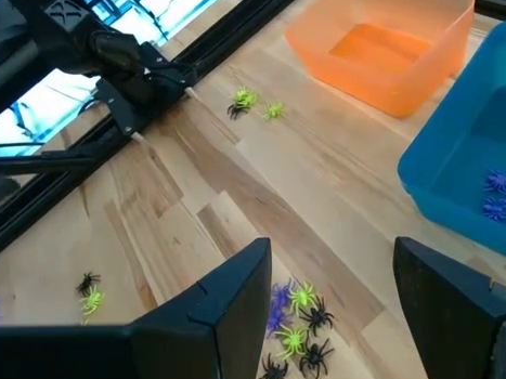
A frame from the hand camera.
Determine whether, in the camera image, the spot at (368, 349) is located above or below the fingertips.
Below
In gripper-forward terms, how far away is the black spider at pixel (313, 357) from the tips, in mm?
Roughly 130 mm
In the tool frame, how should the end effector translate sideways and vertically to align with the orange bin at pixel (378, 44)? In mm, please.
84 mm right and 74 mm up
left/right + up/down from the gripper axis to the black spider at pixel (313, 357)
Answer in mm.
4 mm left and 178 mm down
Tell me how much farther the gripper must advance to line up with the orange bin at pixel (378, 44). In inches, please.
Roughly 15.6 in
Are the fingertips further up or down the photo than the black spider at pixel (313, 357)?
Up
